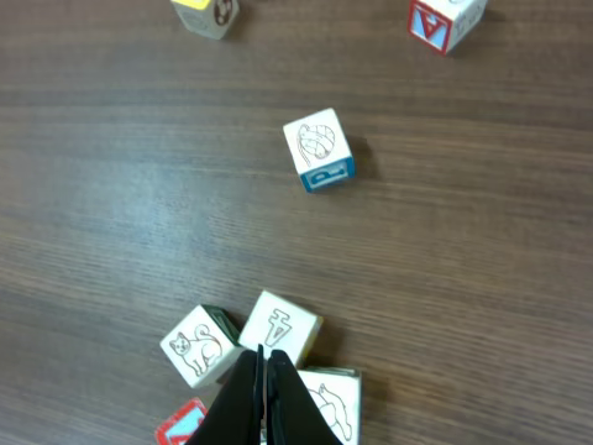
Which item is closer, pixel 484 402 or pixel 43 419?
pixel 484 402

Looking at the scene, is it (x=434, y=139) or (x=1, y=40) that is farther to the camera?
(x=1, y=40)

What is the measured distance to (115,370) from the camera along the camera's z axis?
23.3 cm

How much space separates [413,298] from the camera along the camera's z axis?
21.6 cm

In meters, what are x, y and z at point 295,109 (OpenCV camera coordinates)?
(-0.001, -0.071, 0.254)

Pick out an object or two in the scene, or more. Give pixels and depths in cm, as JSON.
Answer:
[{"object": "red-faced cube", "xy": [182, 425], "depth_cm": 18.9}, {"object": "cat-faced cube", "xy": [201, 344], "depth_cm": 19.8}]

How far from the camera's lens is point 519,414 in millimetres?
196

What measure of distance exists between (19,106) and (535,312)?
14.65 inches

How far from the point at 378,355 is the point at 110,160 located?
213mm

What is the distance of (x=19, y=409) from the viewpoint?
237 millimetres

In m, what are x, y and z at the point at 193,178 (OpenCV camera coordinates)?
(-0.067, -0.028, 0.255)

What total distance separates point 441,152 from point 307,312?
119mm

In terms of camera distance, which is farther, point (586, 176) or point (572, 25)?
point (572, 25)

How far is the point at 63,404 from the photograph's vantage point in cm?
23.3

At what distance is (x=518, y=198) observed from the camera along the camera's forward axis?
21.9cm

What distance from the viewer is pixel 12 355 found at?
0.246 m

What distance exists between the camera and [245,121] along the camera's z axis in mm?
258

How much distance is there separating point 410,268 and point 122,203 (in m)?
0.185
